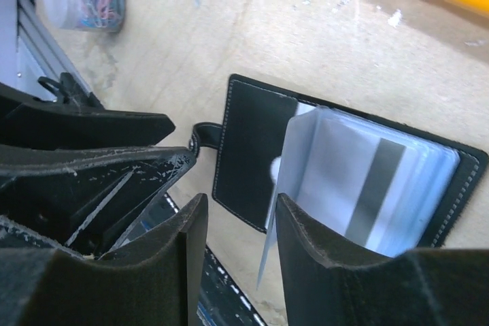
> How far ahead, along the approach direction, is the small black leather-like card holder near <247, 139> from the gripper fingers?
Estimated 6.7 centimeters.
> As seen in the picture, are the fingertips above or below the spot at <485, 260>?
The fingertips appear above the spot at <485, 260> in the picture.
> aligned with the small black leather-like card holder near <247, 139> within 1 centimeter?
No.
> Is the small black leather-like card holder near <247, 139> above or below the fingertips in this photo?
The small black leather-like card holder near <247, 139> appears above the fingertips in the photo.
